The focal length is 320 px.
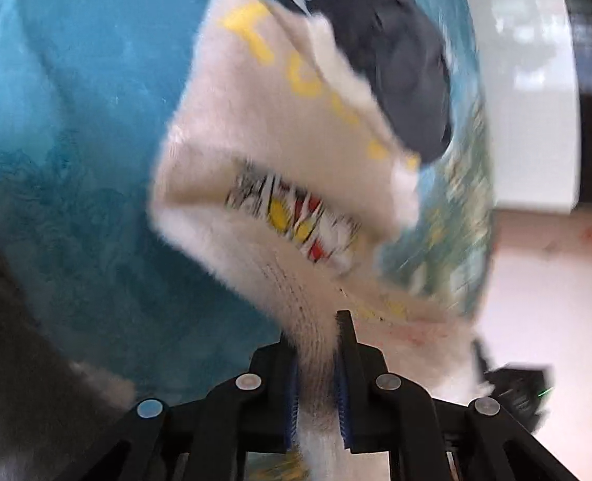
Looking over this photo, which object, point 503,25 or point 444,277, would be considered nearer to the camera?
point 444,277

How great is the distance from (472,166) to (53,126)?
3.920 feet

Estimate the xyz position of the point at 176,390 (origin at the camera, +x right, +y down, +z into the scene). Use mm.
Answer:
(-96, 119, 224)

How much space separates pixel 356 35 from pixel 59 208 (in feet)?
1.099

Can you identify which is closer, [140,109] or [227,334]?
[140,109]

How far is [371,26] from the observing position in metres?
0.330

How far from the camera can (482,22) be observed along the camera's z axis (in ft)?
3.877

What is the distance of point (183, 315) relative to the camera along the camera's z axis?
22.7cm

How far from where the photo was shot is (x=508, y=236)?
2.918 m

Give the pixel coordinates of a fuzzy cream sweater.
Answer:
(287, 159)

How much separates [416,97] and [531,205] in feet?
6.060

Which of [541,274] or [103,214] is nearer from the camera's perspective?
[103,214]

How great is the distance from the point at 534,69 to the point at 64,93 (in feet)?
6.333

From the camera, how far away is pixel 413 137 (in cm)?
44.0

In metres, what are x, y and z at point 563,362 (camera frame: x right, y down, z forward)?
(2.008, 0.954, 1.673)

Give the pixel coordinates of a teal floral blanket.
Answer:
[46,65]

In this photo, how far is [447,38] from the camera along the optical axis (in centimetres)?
73.2

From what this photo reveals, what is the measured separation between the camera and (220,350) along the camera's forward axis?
0.257m

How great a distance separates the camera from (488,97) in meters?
1.446
